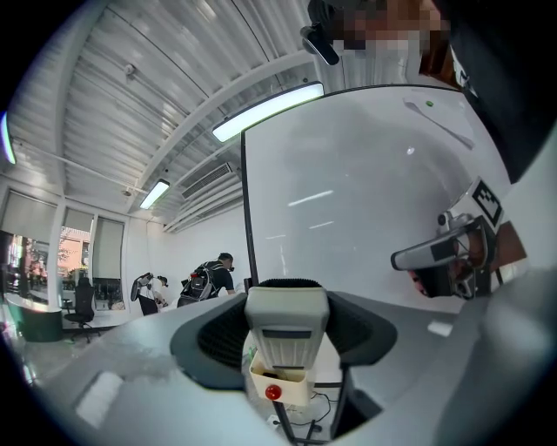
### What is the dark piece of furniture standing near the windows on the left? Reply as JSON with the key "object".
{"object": "chair"}

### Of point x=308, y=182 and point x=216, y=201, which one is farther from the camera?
point x=216, y=201

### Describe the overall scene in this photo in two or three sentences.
A fisheye view shows a bright room with a corrugated ceiling, long ceiling lights and windows on the left. A large white panel with a dark edge stands over a pale work surface, and part of a gripper is visible in the lower middle. A couple of people wearing backpack-like gear are in the background on the left.

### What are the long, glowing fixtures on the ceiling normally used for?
They are used to light up the room.

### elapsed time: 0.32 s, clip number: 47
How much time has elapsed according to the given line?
The elapsed time is 0.32 s.

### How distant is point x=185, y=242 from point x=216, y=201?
4.7 ft

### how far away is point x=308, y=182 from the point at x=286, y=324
1.0 ft

